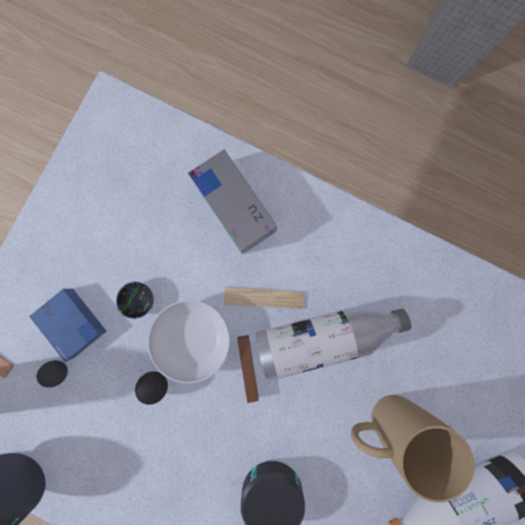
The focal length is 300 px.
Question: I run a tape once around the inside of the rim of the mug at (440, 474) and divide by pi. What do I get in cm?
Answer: 7.4

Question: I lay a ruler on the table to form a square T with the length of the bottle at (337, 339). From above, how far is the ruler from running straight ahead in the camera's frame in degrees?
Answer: 14

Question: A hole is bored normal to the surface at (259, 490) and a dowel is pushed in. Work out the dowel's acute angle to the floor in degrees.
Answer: 90

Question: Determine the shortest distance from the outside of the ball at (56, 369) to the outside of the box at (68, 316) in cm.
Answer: 0.7

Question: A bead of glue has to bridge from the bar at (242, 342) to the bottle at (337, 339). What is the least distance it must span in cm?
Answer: 1.2

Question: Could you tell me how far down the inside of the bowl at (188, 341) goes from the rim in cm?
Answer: 2.4

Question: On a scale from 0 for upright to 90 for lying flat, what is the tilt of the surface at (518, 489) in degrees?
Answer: 60

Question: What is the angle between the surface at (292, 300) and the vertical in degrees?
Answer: 90

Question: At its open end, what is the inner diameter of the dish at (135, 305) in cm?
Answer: 4.9

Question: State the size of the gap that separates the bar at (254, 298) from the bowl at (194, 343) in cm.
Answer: 1.9

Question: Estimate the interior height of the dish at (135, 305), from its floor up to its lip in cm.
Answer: 1.5

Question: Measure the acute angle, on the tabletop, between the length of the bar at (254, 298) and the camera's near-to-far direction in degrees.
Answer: 86

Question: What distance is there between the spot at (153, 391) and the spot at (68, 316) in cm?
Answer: 15.8

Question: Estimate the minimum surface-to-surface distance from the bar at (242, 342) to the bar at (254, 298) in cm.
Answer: 4.1

